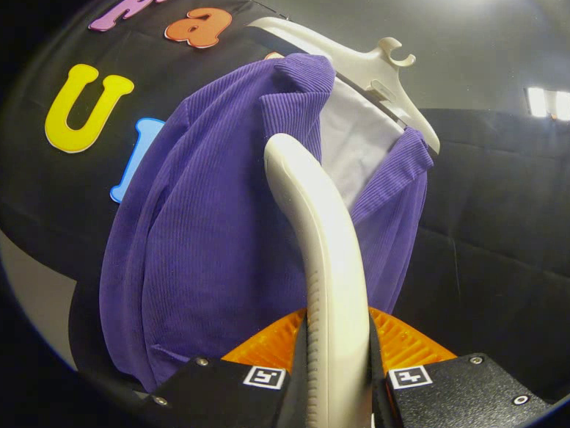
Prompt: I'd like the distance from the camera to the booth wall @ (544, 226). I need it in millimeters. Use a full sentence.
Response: From where the picture was taken, the booth wall @ (544, 226) is about 374 mm away.

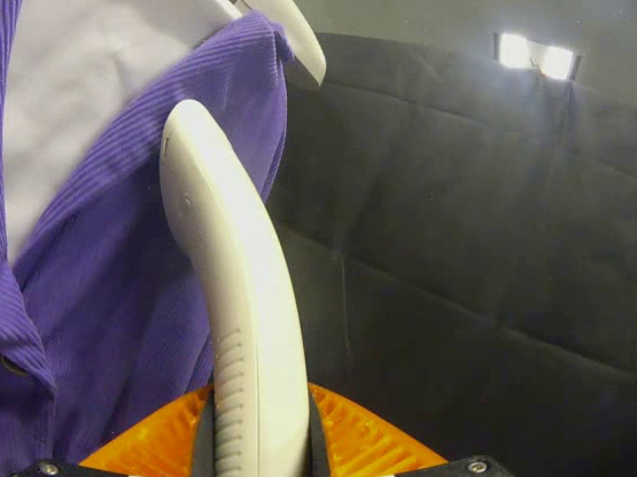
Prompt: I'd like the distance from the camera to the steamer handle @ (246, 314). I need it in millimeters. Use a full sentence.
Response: From where the picture was taken, the steamer handle @ (246, 314) is about 114 mm away.

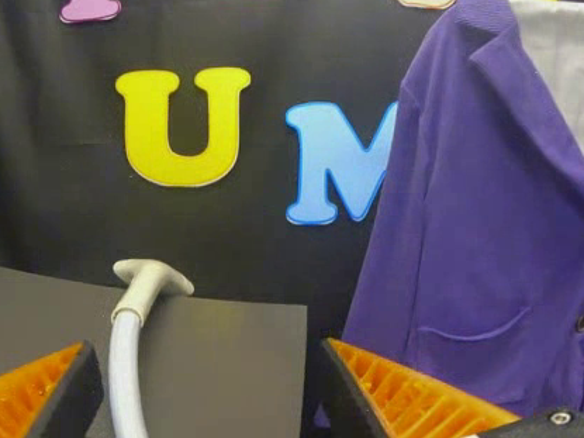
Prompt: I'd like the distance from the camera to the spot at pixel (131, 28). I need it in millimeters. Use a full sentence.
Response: From where the picture was taken, the spot at pixel (131, 28) is about 938 mm away.

